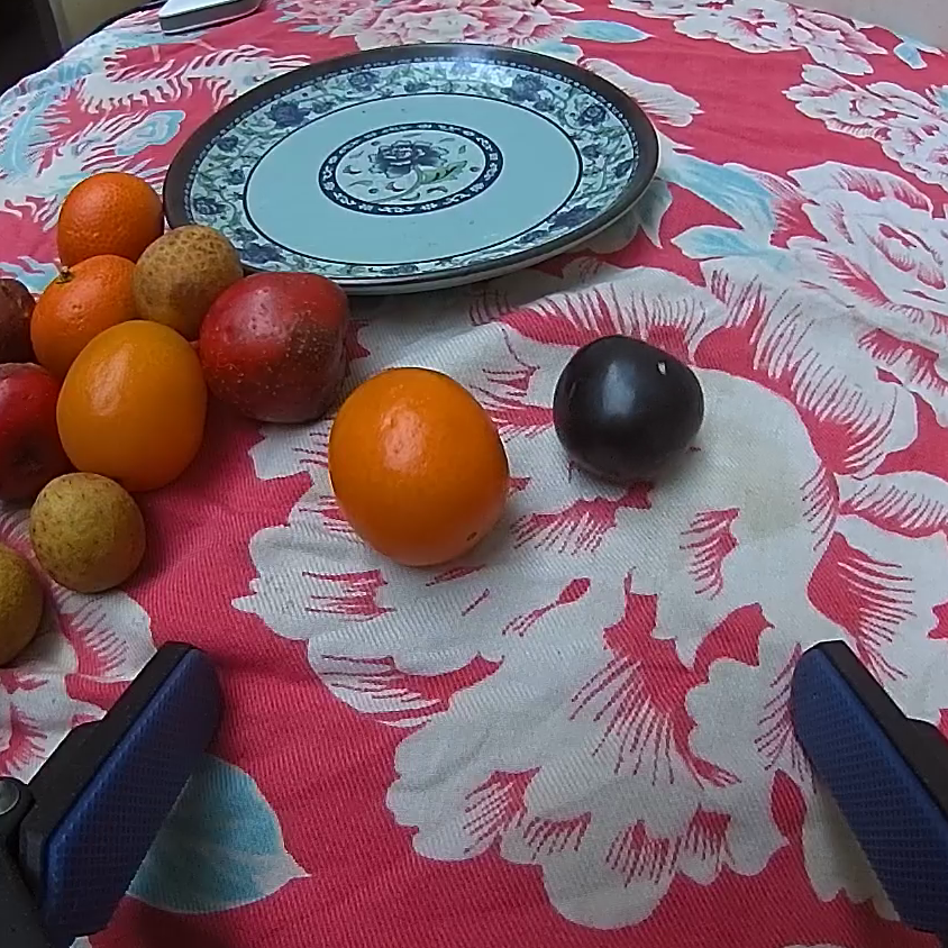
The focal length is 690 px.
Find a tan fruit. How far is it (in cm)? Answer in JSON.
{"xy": [185, 279], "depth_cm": 13.0}
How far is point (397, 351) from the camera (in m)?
0.156
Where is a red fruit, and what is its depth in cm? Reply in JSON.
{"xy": [275, 346], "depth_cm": 12.3}
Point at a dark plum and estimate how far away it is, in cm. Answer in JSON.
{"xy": [627, 408], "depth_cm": 12.2}
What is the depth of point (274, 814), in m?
0.097
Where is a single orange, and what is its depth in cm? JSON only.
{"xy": [419, 467], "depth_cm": 10.7}
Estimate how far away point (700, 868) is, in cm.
9.3
